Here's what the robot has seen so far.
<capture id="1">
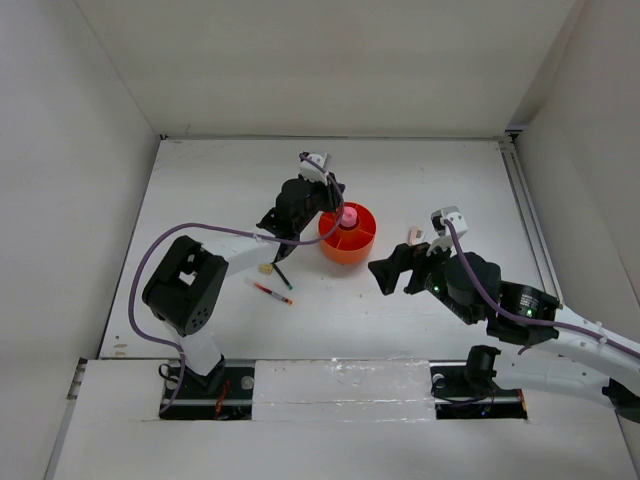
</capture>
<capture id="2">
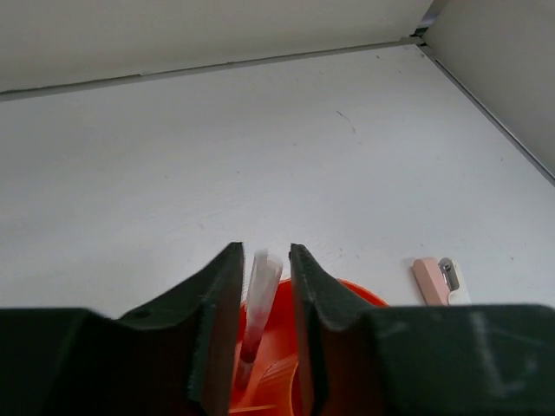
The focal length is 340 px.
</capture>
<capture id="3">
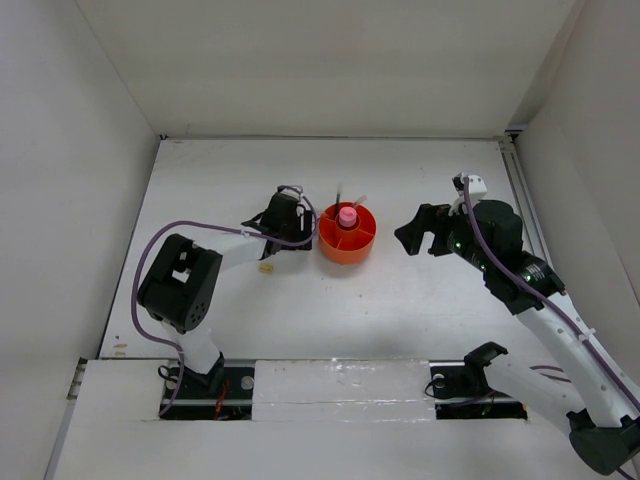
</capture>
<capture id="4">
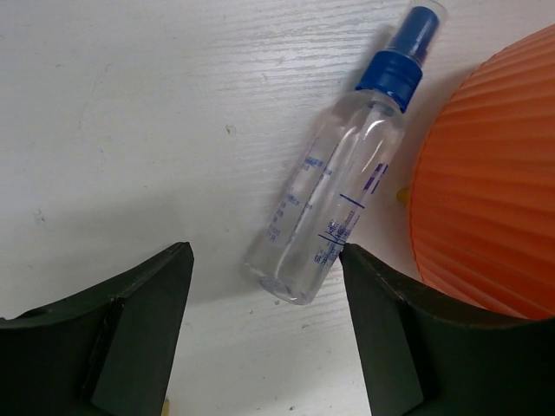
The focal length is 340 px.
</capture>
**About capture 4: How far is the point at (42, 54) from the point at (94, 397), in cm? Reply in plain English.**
12.8 centimeters or so.

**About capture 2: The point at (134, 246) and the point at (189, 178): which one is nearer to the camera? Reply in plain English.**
That would be the point at (134, 246).

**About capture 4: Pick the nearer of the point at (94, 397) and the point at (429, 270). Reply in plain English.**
Going with the point at (94, 397).

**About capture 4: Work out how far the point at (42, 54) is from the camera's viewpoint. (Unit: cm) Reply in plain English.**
Close to 13.1 centimeters.

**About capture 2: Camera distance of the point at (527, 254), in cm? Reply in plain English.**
It's about 41.6 centimeters away.

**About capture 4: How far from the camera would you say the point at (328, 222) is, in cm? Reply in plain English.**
It's 14.6 centimeters away.

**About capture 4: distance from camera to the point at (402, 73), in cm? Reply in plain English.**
Roughly 13.5 centimeters.

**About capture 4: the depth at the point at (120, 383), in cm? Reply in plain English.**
The camera is 8.3 centimeters from the point at (120, 383).

